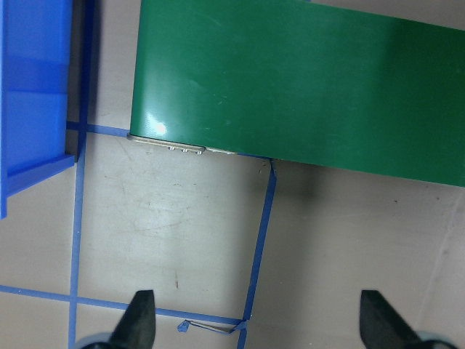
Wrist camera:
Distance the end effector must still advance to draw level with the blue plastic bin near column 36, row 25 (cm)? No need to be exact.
17 centimetres.
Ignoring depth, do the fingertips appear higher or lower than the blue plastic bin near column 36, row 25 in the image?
Lower.
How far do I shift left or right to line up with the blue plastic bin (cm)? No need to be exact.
Left: 20 centimetres.
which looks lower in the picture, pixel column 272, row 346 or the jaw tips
Pixel column 272, row 346.
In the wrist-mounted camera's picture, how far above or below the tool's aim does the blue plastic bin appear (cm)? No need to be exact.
Up: 18 centimetres.
